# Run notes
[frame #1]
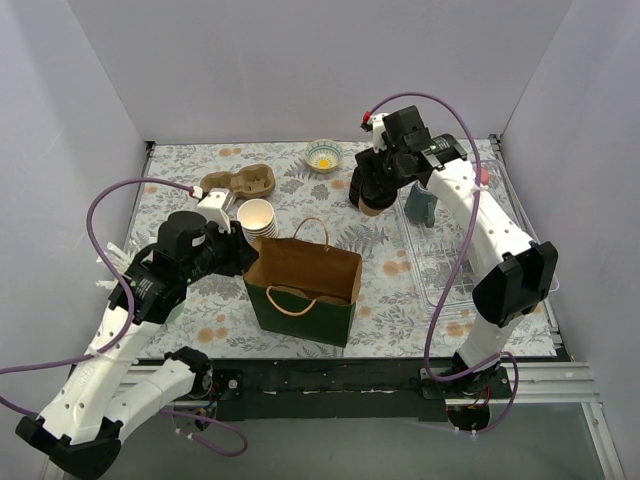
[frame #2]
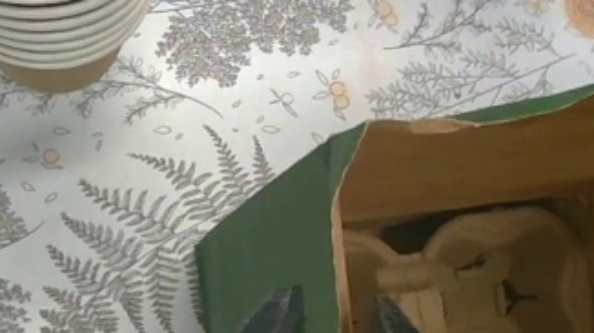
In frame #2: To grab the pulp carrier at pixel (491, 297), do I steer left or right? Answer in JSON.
{"result": "right"}
